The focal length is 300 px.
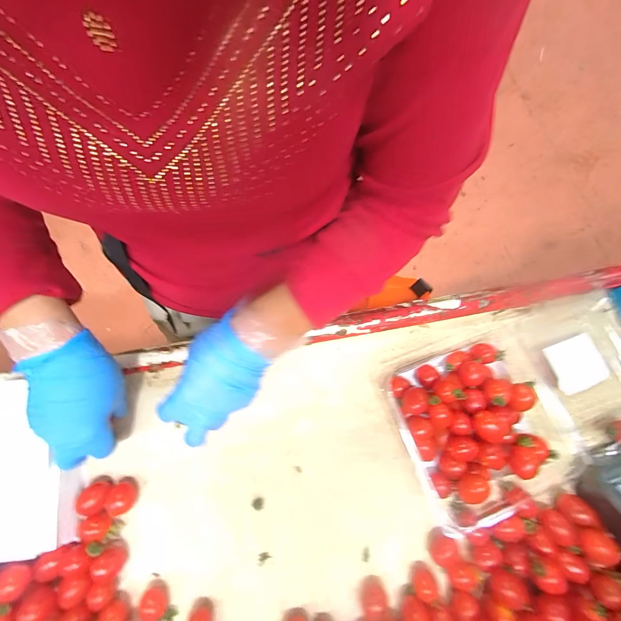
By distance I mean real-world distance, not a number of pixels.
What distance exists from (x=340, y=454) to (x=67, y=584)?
0.30 m

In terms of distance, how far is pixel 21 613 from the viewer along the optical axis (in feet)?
0.89

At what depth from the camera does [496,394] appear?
33.1 cm

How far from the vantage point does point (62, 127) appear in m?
0.14

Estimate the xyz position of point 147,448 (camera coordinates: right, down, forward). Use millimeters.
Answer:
(-196, 165, 354)

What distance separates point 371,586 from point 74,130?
0.46 m

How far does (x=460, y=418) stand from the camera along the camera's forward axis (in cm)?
33.2

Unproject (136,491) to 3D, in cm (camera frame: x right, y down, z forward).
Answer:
(-19.8, 20.6, 33.7)

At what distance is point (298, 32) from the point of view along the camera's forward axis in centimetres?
11.8

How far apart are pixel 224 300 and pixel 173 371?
12.8cm

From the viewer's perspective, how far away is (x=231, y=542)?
13.02 inches

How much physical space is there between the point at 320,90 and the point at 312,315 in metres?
0.17

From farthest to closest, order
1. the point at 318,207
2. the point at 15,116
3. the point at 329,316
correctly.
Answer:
the point at 329,316
the point at 318,207
the point at 15,116

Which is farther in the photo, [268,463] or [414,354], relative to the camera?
[414,354]

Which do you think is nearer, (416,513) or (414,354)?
(416,513)

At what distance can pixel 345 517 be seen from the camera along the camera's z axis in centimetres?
34.0

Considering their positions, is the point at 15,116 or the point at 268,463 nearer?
the point at 15,116

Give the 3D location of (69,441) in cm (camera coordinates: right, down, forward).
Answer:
(-21.9, 11.9, 26.9)

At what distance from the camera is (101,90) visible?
131mm

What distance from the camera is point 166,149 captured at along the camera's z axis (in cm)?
15.3

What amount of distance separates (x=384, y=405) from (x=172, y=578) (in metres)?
0.30

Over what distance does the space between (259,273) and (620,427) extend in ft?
1.54

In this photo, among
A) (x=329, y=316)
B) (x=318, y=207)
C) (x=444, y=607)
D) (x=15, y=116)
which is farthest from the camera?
(x=444, y=607)
